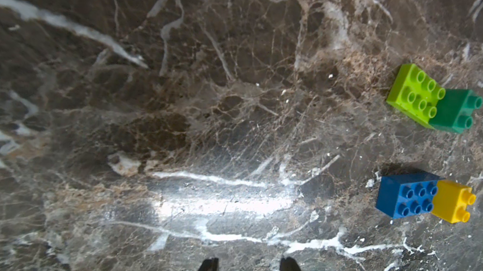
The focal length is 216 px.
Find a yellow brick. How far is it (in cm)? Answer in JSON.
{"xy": [451, 200], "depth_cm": 19.4}
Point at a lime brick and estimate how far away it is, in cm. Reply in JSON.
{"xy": [415, 94], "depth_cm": 17.9}
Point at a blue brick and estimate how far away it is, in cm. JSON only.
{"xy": [406, 195], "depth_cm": 18.7}
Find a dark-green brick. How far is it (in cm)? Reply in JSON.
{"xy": [454, 110], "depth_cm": 17.9}
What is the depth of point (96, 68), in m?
0.113
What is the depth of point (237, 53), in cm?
13.5
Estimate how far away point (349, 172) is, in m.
0.190
